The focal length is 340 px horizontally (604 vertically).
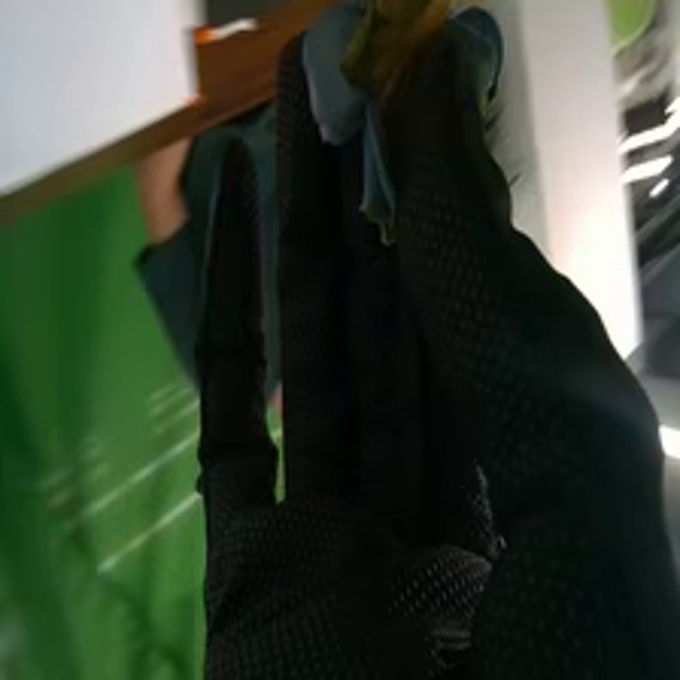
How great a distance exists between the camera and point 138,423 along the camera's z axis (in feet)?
3.575

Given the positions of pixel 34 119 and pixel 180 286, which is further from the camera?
pixel 180 286

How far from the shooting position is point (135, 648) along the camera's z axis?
109.1cm

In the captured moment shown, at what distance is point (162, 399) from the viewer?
1.114m

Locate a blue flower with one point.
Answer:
(329, 80)

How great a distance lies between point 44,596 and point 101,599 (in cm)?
14.4

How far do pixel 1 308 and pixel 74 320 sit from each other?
16.7cm

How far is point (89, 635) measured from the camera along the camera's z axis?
1.049m

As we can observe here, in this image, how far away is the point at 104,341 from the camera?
1.047 metres

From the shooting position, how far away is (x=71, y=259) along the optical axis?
3.282 feet

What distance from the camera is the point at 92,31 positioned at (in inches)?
6.36

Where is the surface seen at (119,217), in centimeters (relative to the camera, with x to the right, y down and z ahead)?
(-67.9, -20.7, 103.4)

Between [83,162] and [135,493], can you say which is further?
[135,493]

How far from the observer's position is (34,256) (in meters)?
0.971

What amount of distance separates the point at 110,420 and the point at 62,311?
0.225 m

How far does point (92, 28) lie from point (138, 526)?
116.2 centimetres

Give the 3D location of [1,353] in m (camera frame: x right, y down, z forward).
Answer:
(-0.965, 0.025, 0.963)

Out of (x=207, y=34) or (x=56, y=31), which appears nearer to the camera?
(x=56, y=31)
